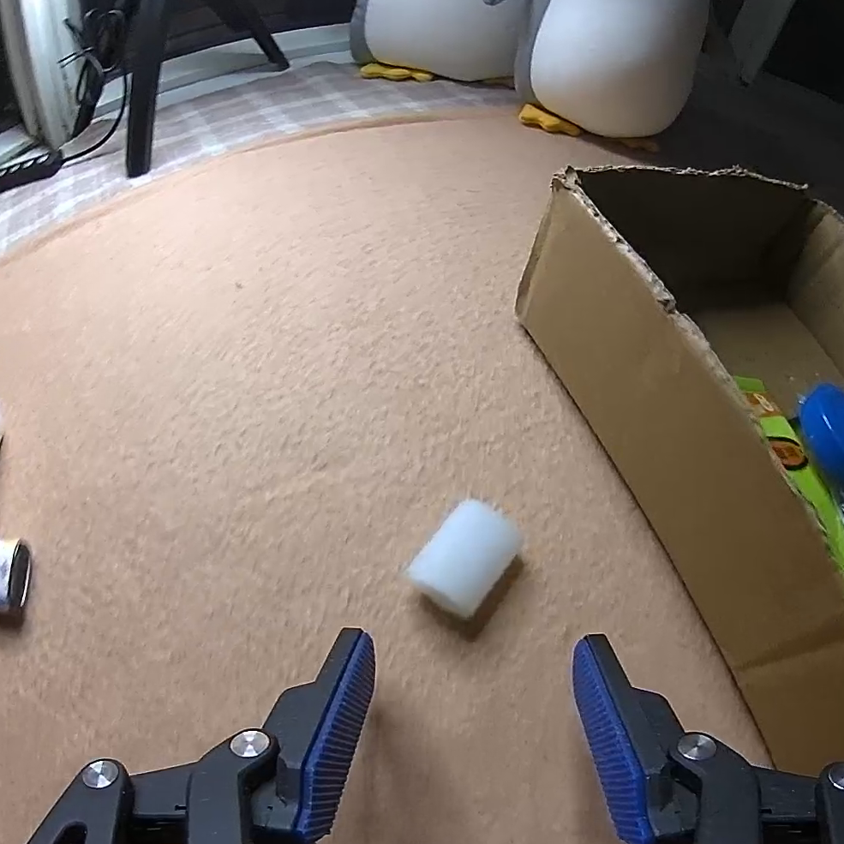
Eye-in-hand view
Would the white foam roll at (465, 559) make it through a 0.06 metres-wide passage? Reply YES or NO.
YES
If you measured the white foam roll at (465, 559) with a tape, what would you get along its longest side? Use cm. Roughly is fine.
Roughly 3 centimetres at its longest.
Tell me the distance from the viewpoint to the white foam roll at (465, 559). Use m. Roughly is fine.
Approximately 0.15 metres.
